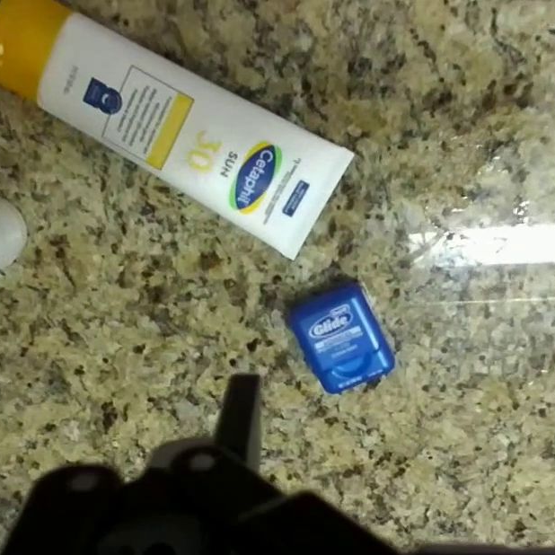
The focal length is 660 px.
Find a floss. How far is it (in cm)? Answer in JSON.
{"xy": [342, 338], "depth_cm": 33.3}
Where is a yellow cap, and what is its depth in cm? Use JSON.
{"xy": [22, 47], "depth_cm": 27.9}
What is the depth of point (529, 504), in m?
0.38
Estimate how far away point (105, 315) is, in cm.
35.5
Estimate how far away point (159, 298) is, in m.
0.35
